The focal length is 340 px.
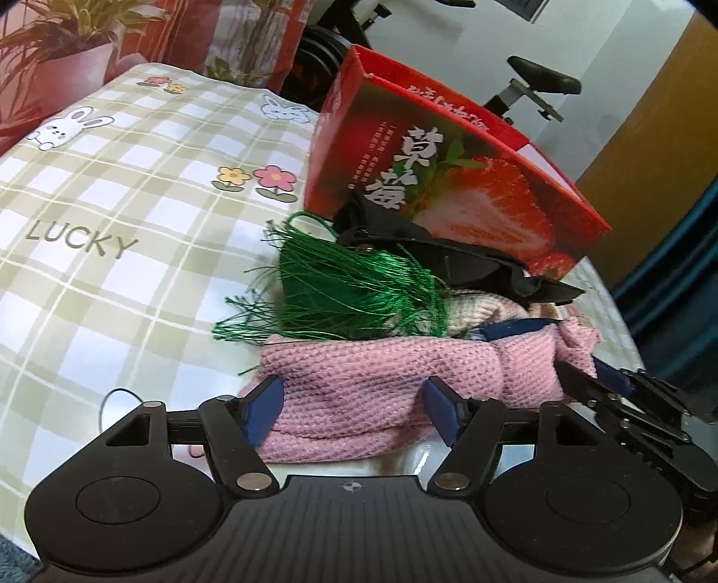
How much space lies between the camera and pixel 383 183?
0.836ft

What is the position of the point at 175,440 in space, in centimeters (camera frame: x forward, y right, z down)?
(8.2, -5.2, 4.0)

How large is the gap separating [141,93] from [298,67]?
0.788 metres

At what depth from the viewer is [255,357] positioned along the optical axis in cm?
18.1

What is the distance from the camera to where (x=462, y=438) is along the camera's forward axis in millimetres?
77

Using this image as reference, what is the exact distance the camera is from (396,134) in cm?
22.2

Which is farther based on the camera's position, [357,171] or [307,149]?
[307,149]

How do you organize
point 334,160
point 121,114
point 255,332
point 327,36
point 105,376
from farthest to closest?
point 327,36, point 121,114, point 334,160, point 255,332, point 105,376

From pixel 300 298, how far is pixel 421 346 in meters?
0.065

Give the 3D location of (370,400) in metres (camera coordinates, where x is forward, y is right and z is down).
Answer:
(0.147, 0.008, 0.044)

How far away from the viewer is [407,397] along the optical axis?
150 mm

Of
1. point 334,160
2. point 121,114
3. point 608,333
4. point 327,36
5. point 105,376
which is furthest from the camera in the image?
point 327,36

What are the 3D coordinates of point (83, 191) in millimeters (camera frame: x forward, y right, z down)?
(189, -212, -87)

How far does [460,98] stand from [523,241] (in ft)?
0.785

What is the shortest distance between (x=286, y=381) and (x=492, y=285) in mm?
153

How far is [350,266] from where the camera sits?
0.536ft

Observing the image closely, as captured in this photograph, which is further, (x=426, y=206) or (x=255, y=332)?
(x=426, y=206)

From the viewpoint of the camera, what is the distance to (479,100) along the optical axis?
3.513 ft

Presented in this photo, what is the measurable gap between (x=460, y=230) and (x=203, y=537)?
0.297 meters

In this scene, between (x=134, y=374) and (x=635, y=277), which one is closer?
(x=134, y=374)

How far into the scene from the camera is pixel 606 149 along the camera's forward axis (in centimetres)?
59.8

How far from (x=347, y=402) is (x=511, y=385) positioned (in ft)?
0.302

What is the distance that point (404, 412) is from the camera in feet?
0.494
